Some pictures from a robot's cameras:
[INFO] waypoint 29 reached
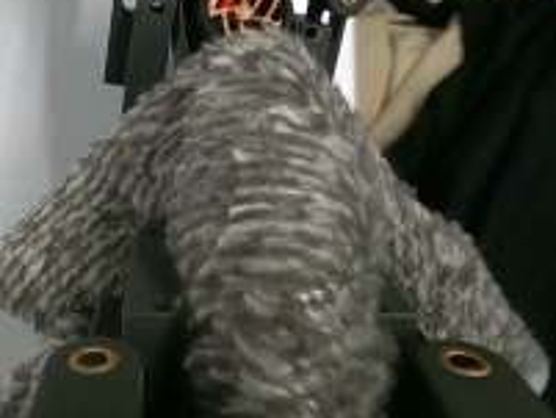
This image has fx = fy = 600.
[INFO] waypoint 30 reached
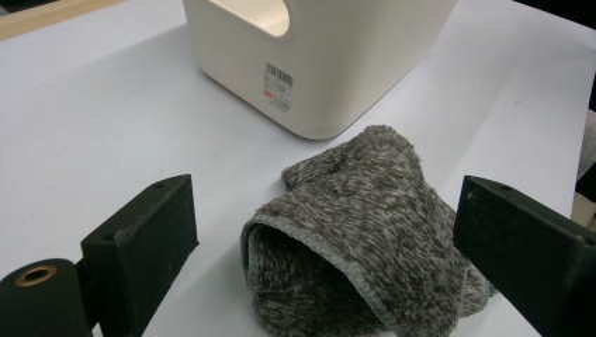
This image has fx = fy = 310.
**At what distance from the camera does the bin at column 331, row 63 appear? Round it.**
Approx. 0.19 m.

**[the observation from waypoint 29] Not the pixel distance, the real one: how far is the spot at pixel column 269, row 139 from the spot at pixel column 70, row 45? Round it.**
Approx. 0.13 m.

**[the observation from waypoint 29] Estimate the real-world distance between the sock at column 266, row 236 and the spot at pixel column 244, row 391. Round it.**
Approx. 0.02 m.

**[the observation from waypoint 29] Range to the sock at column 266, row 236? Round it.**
Approx. 0.07 m.

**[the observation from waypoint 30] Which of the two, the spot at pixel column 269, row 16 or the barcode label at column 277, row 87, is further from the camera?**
The spot at pixel column 269, row 16.

